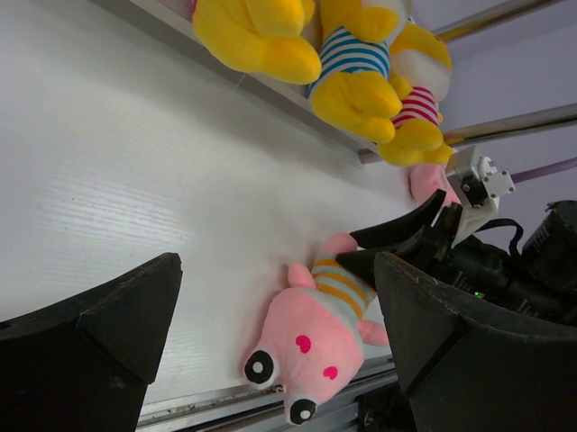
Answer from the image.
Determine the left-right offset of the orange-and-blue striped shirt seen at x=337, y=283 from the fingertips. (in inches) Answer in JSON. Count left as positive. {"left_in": -2.2}
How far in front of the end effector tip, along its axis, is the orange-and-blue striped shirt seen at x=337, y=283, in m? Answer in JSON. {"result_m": 0.108}
